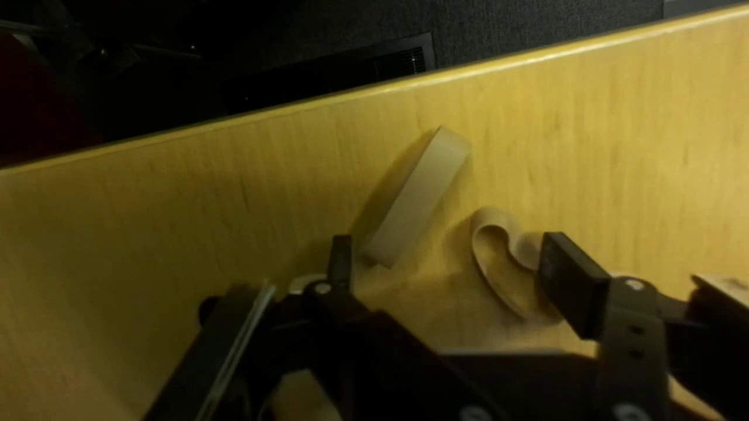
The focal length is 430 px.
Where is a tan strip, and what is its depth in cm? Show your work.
Position in the image: (448, 149)
Endpoints: (378, 263), (457, 135)
Apparent size = sqrt((457 - 378)**2 + (263 - 135)**2) = 150 px
True size ~ 5.5 cm
Depth = focal length * true size / apparent size = 430 * 5.5 / 150 = 15.8 cm
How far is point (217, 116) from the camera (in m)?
0.926
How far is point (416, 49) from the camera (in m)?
0.859
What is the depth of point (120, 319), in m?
0.189
